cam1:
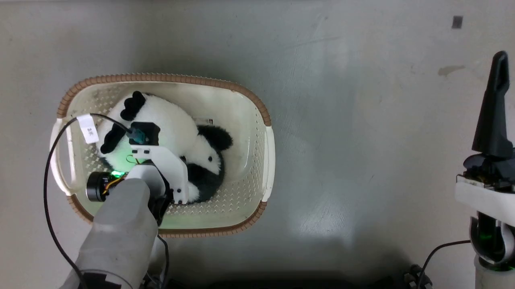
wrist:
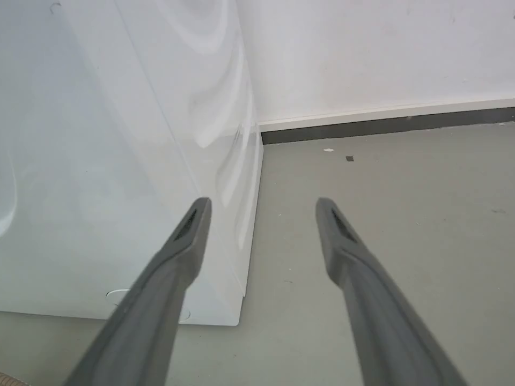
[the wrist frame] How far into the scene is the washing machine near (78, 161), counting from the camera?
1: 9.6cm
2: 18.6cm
2
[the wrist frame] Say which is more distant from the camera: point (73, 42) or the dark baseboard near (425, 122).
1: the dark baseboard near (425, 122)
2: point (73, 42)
1
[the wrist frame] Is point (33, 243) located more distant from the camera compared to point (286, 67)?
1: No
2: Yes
1
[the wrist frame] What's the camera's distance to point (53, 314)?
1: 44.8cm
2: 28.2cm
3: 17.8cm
1
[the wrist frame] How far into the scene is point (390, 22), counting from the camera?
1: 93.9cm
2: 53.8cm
2
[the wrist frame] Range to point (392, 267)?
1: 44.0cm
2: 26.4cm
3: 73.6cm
1
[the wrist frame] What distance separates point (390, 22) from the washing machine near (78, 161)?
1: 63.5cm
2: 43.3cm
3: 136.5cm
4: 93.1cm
1
